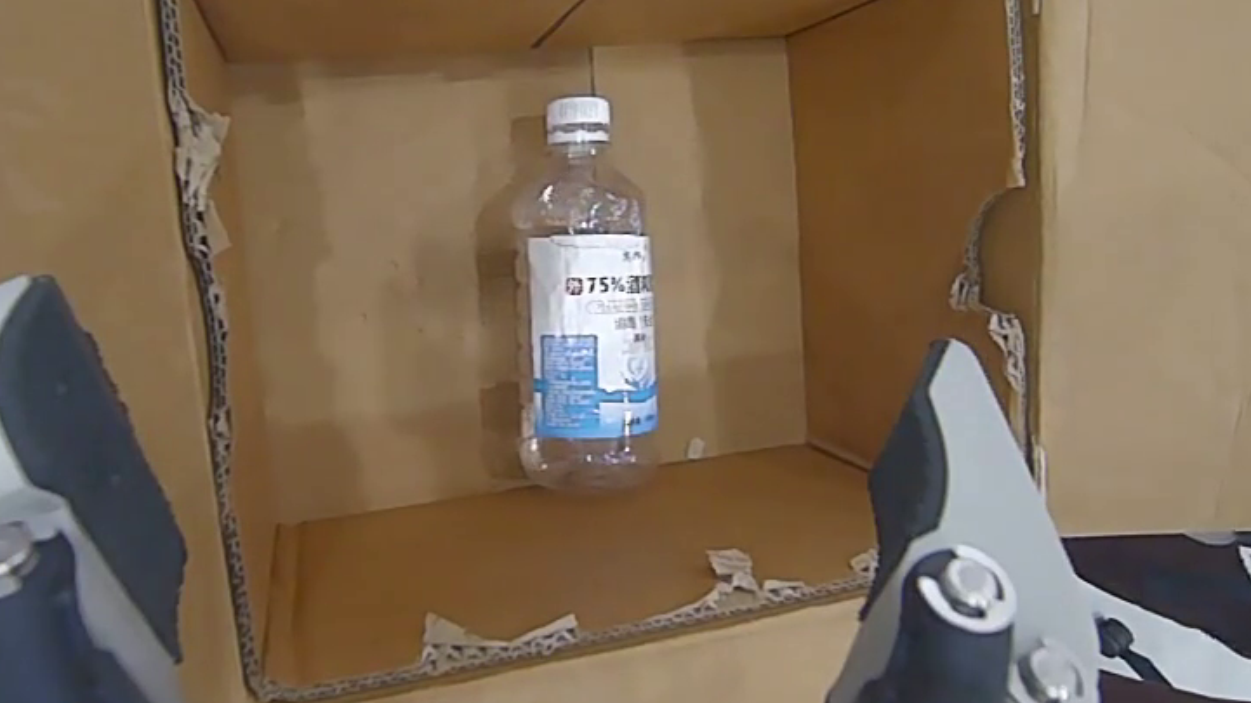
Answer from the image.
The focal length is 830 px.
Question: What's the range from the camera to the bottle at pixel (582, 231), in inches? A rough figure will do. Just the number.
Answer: 14

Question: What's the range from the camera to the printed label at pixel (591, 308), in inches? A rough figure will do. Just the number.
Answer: 14

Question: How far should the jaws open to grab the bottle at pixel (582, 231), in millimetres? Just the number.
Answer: 59

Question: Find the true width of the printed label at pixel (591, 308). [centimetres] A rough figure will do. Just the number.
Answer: 5

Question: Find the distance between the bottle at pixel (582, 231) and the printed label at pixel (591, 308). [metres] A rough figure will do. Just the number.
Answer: 0.03

